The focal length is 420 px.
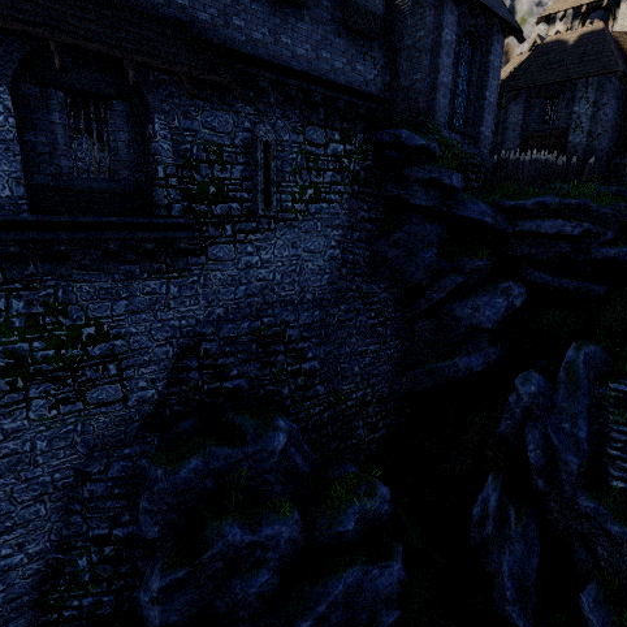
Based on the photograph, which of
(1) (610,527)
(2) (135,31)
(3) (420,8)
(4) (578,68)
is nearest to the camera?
(2) (135,31)

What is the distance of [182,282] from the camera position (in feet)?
39.8

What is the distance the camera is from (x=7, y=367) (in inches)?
391

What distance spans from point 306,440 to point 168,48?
1210 cm

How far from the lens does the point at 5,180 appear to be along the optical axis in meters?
9.16

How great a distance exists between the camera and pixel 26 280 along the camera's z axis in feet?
32.3

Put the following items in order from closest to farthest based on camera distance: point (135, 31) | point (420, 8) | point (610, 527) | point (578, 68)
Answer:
point (135, 31), point (610, 527), point (420, 8), point (578, 68)

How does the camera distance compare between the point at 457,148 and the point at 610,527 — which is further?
the point at 457,148

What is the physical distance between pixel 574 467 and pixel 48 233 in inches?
626

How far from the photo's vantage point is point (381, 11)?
13581 mm

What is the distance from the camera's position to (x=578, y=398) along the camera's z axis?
45.4 ft

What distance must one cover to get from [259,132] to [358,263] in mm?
5949

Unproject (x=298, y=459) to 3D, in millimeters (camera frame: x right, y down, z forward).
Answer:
(-450, 4809, 13515)

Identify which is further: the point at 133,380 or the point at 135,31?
the point at 133,380

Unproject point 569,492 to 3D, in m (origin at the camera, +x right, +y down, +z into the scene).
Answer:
(8.33, 5.82, 12.76)

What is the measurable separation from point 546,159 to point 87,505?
2369 centimetres

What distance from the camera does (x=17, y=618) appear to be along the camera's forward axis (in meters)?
11.0

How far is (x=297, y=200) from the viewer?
553 inches

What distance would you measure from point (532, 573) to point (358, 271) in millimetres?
11810

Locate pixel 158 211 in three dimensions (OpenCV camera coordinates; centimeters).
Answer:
(-405, -267, 1142)

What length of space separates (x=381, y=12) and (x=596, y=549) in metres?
18.0

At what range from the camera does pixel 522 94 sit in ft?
81.1

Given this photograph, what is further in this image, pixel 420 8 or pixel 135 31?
pixel 420 8
